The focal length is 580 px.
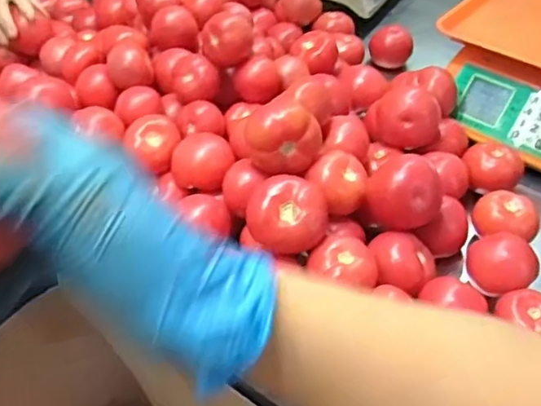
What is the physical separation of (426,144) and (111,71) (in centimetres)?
41.8

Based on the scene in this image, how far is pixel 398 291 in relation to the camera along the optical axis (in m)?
0.577

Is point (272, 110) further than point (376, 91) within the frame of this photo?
No

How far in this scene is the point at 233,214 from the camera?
64.6 centimetres

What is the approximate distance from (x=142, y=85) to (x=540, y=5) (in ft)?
1.937

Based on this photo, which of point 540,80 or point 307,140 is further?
point 540,80

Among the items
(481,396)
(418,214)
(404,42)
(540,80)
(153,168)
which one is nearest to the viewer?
(481,396)

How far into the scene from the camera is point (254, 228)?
0.587 metres

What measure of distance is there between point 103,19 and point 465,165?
0.626 meters

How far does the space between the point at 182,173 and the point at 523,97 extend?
451 mm

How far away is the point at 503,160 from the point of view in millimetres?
705

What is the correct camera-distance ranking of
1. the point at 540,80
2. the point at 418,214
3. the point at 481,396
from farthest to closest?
the point at 540,80 → the point at 418,214 → the point at 481,396

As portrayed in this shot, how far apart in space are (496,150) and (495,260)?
17.6cm

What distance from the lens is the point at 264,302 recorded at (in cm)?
21.6

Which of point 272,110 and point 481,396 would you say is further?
point 272,110

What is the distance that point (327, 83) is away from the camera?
0.695 metres

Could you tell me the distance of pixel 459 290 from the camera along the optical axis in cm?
56.9

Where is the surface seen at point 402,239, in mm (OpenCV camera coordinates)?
(140, 38, 612)

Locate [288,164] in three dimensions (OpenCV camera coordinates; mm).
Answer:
(19, -41, 610)

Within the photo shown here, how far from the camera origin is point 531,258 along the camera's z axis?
0.597 m

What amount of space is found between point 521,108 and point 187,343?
0.675 metres

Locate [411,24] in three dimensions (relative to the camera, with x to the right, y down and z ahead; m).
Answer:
(0.282, -0.357, 1.151)

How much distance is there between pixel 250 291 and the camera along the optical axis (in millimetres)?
219
